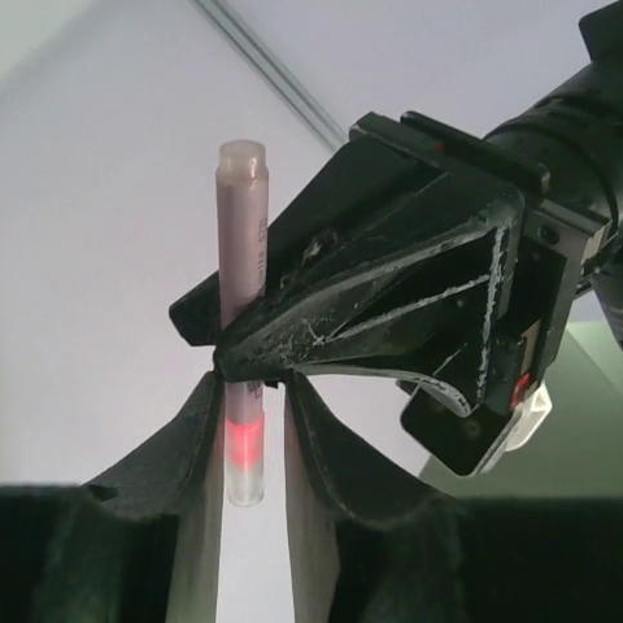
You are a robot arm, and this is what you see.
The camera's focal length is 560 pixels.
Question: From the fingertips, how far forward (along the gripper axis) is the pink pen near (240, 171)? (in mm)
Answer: 15 mm

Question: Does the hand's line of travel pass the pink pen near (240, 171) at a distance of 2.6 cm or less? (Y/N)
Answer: N

